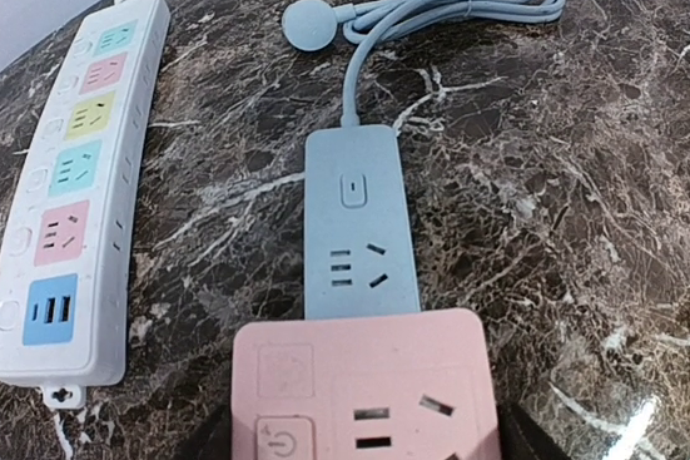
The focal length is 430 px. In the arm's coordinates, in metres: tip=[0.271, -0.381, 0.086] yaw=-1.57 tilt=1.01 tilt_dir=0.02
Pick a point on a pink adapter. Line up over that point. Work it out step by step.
Pink adapter: at (356, 409)
Going straight down, the gripper lands at: (374, 429)
Gap right in the picture ~ -0.003 m
Gap up in the picture ~ 0.004 m
Picture right, in the arm's axes = (cos(yaw), sin(yaw)) = (cos(-1.57), sin(-1.57)) = (0.001, -1.000)
Picture up, in the arm's axes = (-sin(yaw), cos(yaw)) = (1.000, 0.001)
Move = gap right * picture right + gap up * picture up = -0.003 * (0.001, -1.000) + 0.004 * (1.000, 0.001) = (0.004, 0.003) m
Target = tip + move = (0.271, -0.381) + (0.004, 0.003) = (0.275, -0.378) m
Length of the move = sqrt(0.004**2 + 0.003**2) = 0.005 m
Lined up before moving (within 0.02 m)? 0.005 < 0.02, so yes
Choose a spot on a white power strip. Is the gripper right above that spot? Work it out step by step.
White power strip: at (55, 334)
Going straight down, the gripper lands at: (374, 429)
Gap right in the picture ~ -0.144 m
Gap up in the picture ~ 0.030 m
Picture right, in the arm's axes = (cos(yaw), sin(yaw)) = (cos(-1.57), sin(-1.57)) = (0.001, -1.000)
Picture up, in the arm's axes = (-sin(yaw), cos(yaw)) = (1.000, 0.001)
Move = gap right * picture right + gap up * picture up = -0.144 * (0.001, -1.000) + 0.030 * (1.000, 0.001) = (0.030, 0.144) m
Target = tip + move = (0.271, -0.381) + (0.030, 0.144) = (0.301, -0.237) m
Length of the move = sqrt(0.030**2 + 0.144**2) = 0.147 m
Lined up (within 0.02 m)? 0.147 >= 0.02, so no
